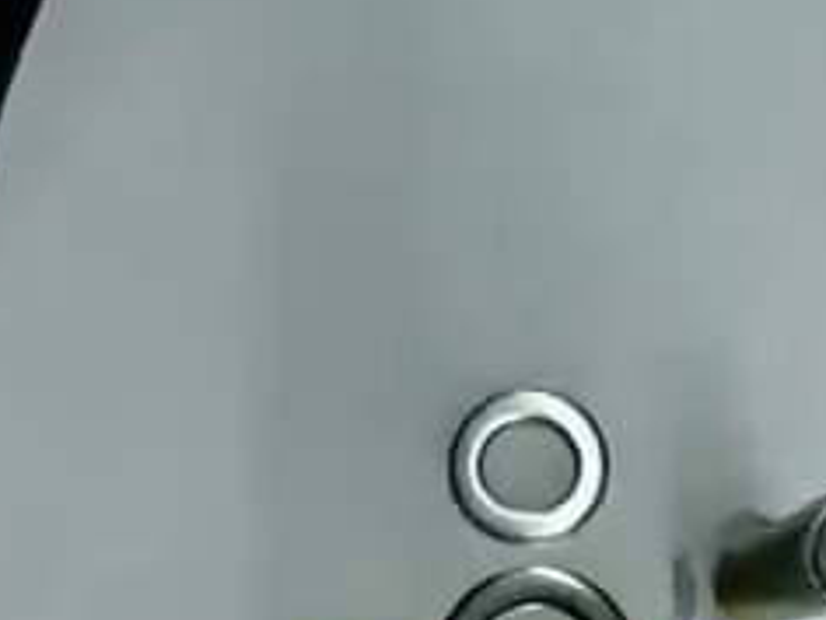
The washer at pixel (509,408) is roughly 1.4 inches across.
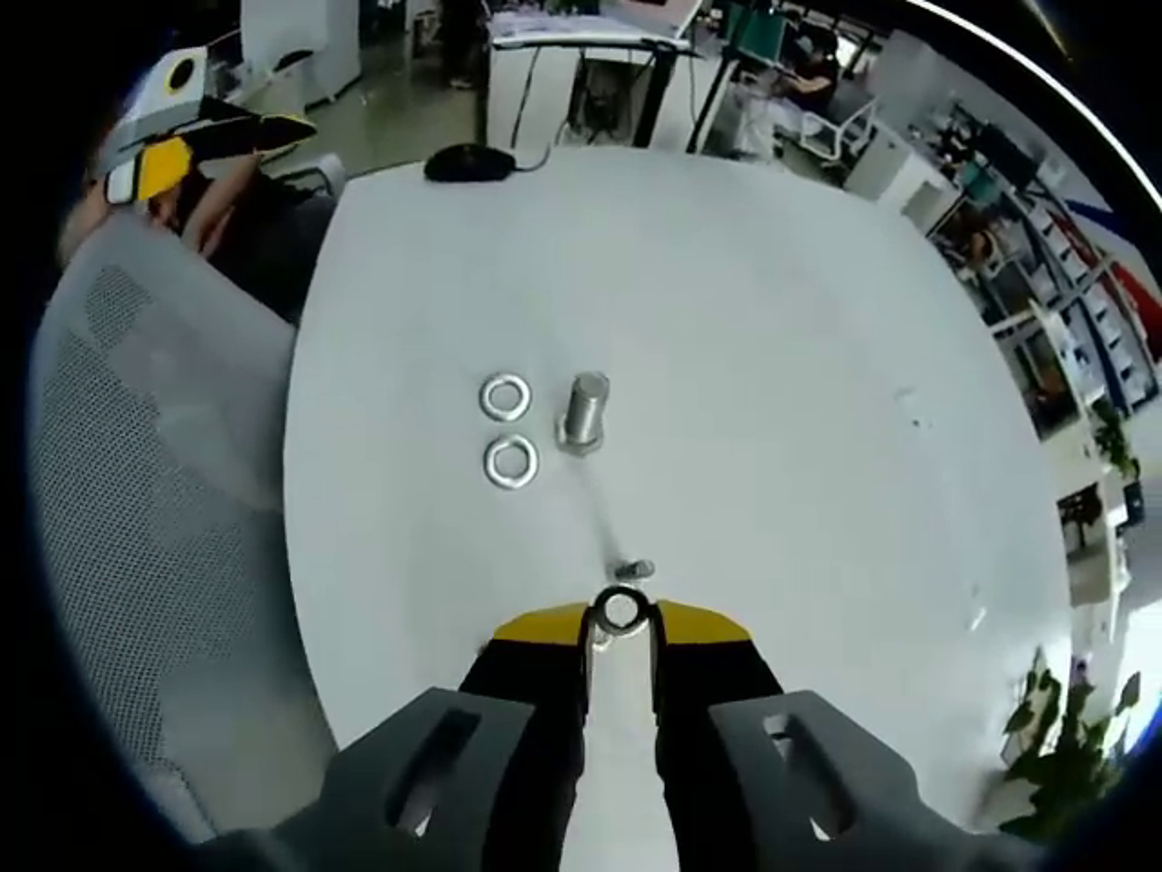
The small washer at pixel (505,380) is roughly 1.4 inches across.
